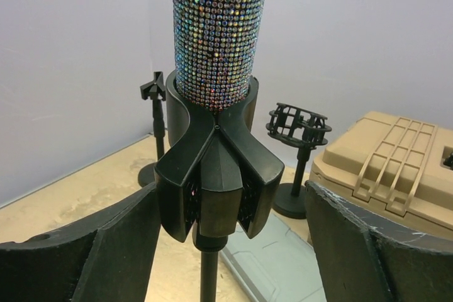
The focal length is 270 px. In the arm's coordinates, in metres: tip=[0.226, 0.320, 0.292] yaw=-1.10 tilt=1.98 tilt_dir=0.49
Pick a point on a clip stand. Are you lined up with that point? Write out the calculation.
Clip stand: pixel (288, 206)
Going straight down, the gripper lands at: (231, 203)
Error right in the image ≈ 0.122 m
Error up in the image ≈ 0.346 m
Image right, in the arm's axes = (cos(yaw), sin(yaw)) = (cos(-1.10), sin(-1.10)) = (0.454, -0.891)
Image up, in the arm's axes = (-sin(yaw), cos(yaw)) = (0.891, 0.454)
Move = error right · image right + error up · image up = 0.122 · (0.454, -0.891) + 0.346 · (0.891, 0.454) = (0.364, 0.048) m
Target = tip + move = (0.226, 0.320) + (0.364, 0.048) = (0.590, 0.368) m
Length of the move = √(0.364² + 0.048²) = 0.367 m
Lined up (within 0.02 m)? 0.367 ≥ 0.02, so no
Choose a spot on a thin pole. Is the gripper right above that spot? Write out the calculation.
Thin pole: pixel (209, 257)
Going straight down, the gripper lands at: (231, 203)
Error right in the image ≈ -0.012 m
Error up in the image ≈ 0.005 m (measured parallel to the ground, though from here the point appears below the landing spot)
Image right, in the arm's axes = (cos(yaw), sin(yaw)) = (cos(-1.10), sin(-1.10)) = (0.454, -0.891)
Image up, in the arm's axes = (-sin(yaw), cos(yaw)) = (0.891, 0.454)
Move = error right · image right + error up · image up = -0.012 · (0.454, -0.891) + 0.005 · (0.891, 0.454) = (-0.001, 0.013) m
Target = tip + move = (0.226, 0.320) + (-0.001, 0.013) = (0.225, 0.333) m
Length of the move = √((-0.001)² + 0.013²) = 0.013 m
Lined up (within 0.02 m)? 0.013 < 0.02, so yes
